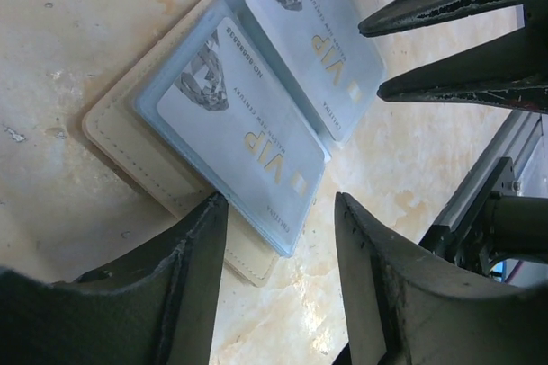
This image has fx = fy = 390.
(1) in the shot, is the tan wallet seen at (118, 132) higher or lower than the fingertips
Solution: higher
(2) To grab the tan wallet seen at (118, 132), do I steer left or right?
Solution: left
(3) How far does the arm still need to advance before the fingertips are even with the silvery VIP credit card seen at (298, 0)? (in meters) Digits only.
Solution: 0.080
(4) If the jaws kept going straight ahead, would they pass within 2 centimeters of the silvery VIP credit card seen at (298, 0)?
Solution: no
